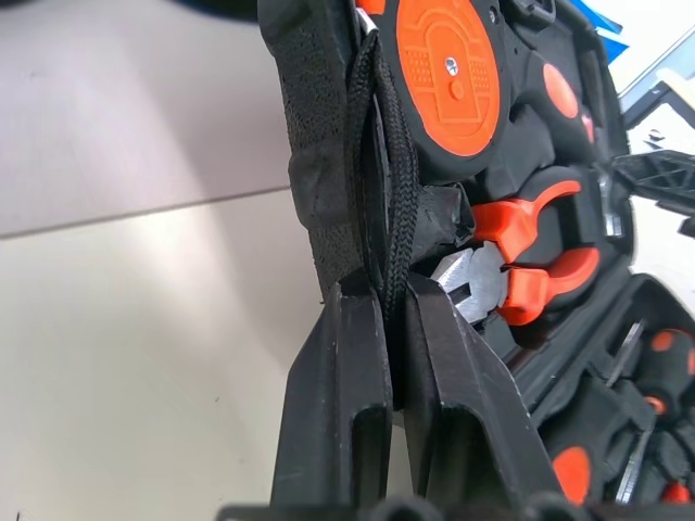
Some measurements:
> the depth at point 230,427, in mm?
Around 125 millimeters
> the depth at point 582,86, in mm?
Around 230 millimeters
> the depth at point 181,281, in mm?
Around 144 millimeters
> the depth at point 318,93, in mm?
Around 91 millimeters
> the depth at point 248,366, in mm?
Around 138 millimeters
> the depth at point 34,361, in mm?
Around 111 millimeters
